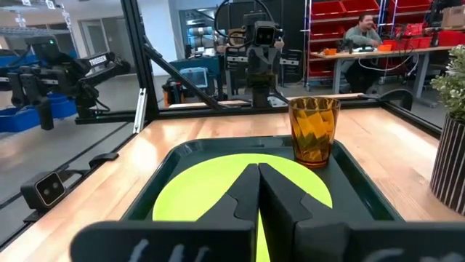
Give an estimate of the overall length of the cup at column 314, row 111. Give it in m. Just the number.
0.13
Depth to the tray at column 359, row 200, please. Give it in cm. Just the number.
33
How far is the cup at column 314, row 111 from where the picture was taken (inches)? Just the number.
15
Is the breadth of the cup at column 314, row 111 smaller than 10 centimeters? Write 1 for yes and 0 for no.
1
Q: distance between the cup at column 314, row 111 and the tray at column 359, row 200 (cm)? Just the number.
15
